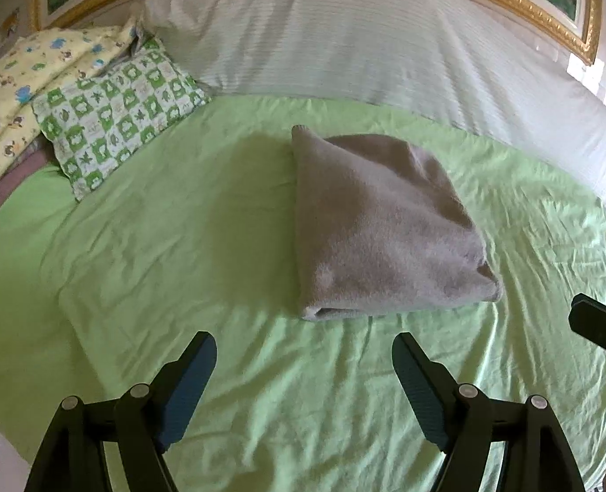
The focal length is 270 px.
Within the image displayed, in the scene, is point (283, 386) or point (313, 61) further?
point (313, 61)

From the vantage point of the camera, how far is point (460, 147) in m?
0.497

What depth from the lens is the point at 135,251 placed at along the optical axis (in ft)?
0.992

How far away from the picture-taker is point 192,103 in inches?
19.70

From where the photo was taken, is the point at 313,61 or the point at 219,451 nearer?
the point at 219,451

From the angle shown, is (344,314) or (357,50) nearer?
(344,314)

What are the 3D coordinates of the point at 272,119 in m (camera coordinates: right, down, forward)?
(-0.057, -0.241, 0.482)

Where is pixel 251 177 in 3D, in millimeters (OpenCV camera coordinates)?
(-77, -103, 395)

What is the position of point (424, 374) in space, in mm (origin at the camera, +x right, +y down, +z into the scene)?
(43, 45, 82)

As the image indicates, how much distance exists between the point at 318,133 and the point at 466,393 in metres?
0.476

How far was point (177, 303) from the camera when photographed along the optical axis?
10.36 inches

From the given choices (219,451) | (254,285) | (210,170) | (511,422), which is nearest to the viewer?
(511,422)

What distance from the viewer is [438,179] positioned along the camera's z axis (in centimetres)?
33.1

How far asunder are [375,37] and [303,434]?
24.13 inches

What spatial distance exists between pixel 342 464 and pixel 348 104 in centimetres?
58.3

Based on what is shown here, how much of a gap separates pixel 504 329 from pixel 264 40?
2.059 feet

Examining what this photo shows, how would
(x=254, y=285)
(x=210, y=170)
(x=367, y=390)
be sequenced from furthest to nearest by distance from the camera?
1. (x=210, y=170)
2. (x=254, y=285)
3. (x=367, y=390)

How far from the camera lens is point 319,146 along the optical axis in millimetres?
357

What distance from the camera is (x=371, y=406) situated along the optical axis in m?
0.208

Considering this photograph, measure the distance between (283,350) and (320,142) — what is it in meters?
0.274

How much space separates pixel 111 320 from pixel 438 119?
68.2 cm

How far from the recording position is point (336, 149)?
0.355 m

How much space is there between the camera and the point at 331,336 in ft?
0.829
